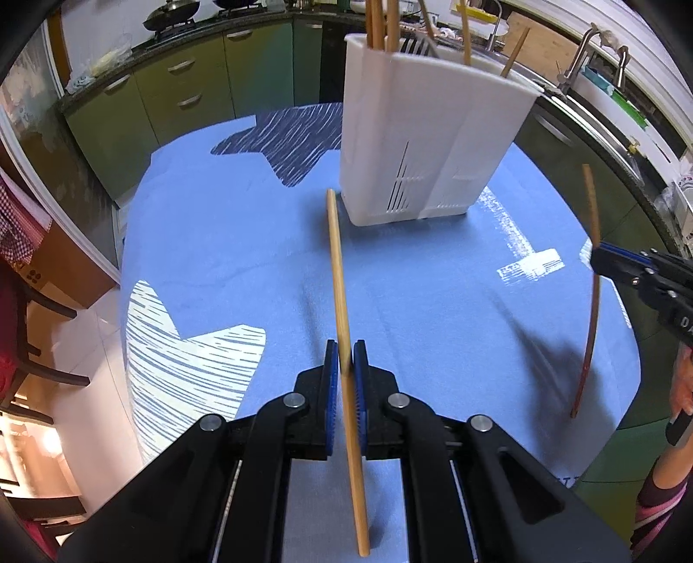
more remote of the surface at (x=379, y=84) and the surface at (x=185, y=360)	The surface at (x=185, y=360).
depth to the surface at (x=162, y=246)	218 mm.
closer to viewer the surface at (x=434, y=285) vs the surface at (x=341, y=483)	The surface at (x=341, y=483).
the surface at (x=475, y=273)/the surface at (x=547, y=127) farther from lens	The surface at (x=547, y=127).
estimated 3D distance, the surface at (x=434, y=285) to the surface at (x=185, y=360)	212 mm.
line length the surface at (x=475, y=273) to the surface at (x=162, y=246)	304 mm.
